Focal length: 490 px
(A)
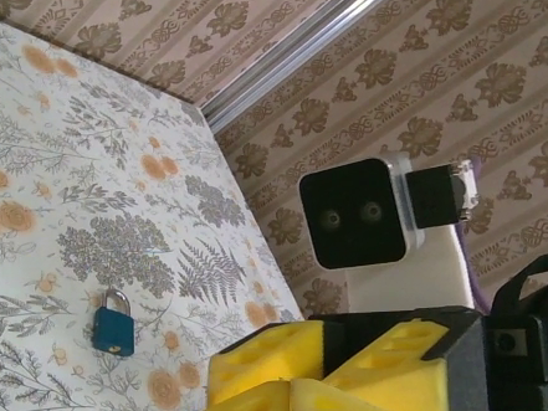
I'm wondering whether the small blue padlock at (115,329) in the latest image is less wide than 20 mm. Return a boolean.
False
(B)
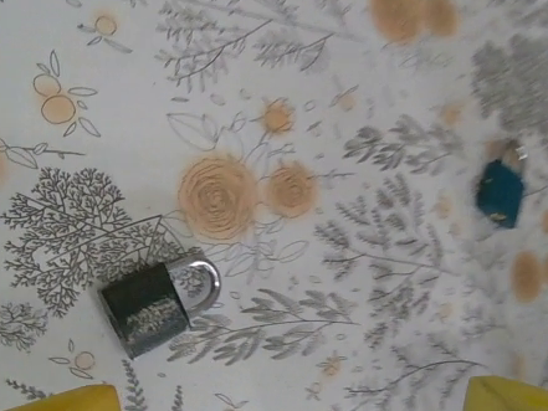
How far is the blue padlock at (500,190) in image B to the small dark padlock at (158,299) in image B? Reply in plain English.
Roughly 248 mm in a straight line.
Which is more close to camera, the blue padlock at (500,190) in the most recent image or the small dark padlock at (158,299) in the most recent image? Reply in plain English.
The small dark padlock is closest.
